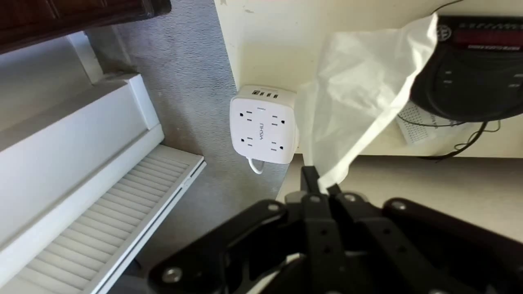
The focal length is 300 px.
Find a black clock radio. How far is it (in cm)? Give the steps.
Pixel: (466, 89)
Endpoints: (466, 16), (466, 121)
Span in pixels = 121 − 16 = 105 px
Actual span ≈ 11.0 cm
Distance = focal length × actual span ÷ span in pixels = 300 × 11.0 ÷ 105 = 31.4 cm
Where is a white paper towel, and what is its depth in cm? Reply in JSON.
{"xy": [353, 99], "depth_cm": 14.7}
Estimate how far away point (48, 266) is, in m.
0.973
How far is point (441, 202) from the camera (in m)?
0.410
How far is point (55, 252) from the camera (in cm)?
101.0
